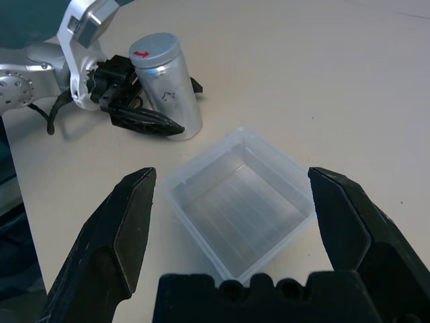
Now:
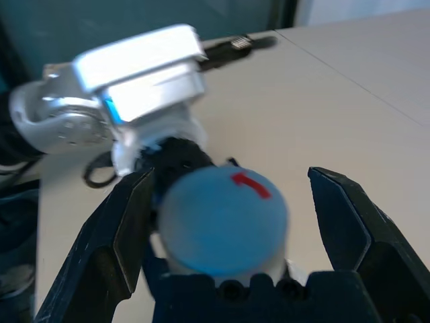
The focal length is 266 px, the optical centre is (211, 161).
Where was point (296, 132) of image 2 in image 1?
[241, 46]
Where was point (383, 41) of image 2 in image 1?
out of view
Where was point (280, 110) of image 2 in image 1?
[223, 34]
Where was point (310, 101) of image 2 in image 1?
[250, 19]
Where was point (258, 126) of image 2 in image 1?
[205, 52]
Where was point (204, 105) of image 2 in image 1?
hidden
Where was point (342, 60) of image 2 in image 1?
out of view
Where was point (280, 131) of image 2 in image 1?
[226, 50]
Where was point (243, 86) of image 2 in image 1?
[186, 26]
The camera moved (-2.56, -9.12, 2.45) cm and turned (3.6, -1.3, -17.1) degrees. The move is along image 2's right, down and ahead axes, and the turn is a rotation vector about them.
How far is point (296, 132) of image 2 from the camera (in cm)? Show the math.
In image 1: (241, 46)
Lens distortion: small
With the camera's turn undone = (241, 46) rotated by (-3.6, 1.3, 17.1) degrees = (276, 79)
Shift in y = 79 - 132 = -53 px
Pixels from centre = 79 - 161 = -82 px
Depth = (focal length * move down - pixels from centre * move ahead) / shift = (266 * (-9.12) - (-82) * 2.45) / (-53) = (-2425.92 - (-200.9)) / (-53) = -2225.02 / (-53) = 42.0 cm
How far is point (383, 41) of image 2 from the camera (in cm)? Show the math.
In image 1: out of view, so can't triangulate
Depth: about 67.6 cm
